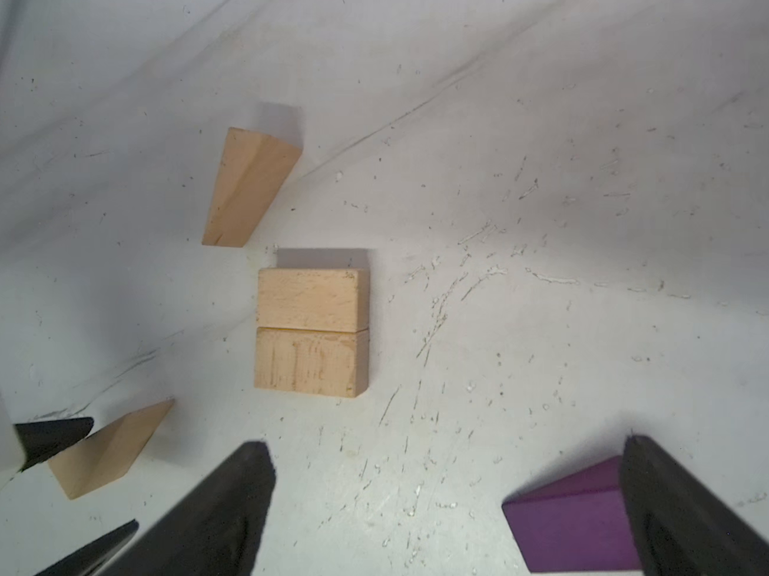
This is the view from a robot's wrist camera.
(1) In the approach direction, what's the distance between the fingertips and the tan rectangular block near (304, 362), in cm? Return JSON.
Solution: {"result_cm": 9.2}
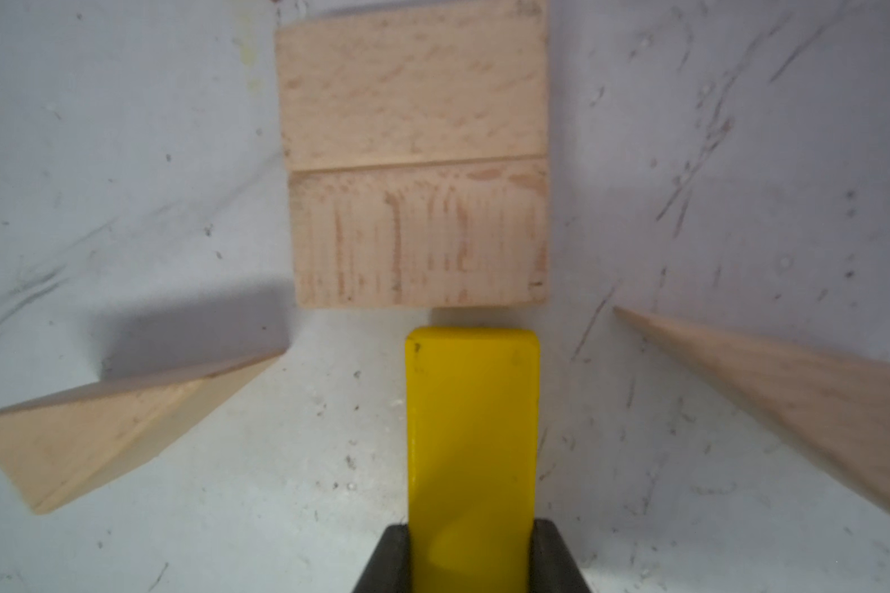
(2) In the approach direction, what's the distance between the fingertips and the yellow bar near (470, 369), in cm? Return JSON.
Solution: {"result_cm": 1.1}
